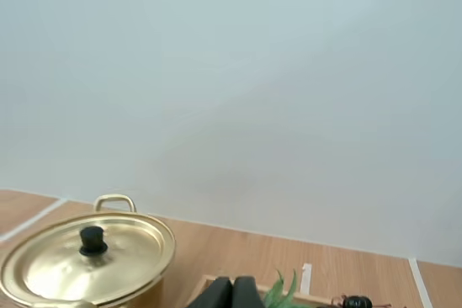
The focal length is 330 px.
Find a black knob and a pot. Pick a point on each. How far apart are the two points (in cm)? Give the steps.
Black knob: at (94, 246), depth: about 34.4 cm
Pot: at (85, 277), depth: about 32.0 cm
Offset across the image: about 2.8 cm
Depth offset = 34.4 - 32.0 = 2.4 cm
Total distance = sqrt(offset across the image^2 + depth offset^2) = sqrt(2.8^2 + 2.4^2) = 3.7 cm
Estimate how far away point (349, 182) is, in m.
0.483
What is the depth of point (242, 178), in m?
0.510
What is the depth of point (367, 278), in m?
0.473
